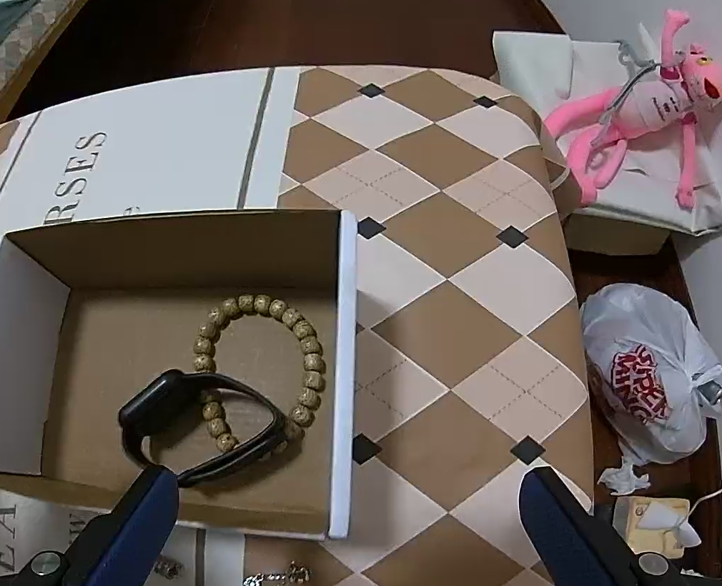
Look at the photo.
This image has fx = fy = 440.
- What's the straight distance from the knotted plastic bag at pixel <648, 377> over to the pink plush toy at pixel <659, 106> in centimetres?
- approximately 42.9 cm
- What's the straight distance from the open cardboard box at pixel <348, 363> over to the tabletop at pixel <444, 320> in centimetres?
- approximately 9.5 cm
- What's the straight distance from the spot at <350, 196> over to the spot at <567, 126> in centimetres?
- approximately 52.7 cm
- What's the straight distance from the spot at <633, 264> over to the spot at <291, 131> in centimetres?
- approximately 70.2 cm
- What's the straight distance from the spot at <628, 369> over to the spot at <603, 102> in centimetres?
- approximately 44.1 cm
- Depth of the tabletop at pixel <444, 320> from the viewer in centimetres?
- approximately 22.5 cm
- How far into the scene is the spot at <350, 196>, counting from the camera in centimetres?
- approximately 25.5 cm
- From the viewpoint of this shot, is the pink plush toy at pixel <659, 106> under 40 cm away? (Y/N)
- N
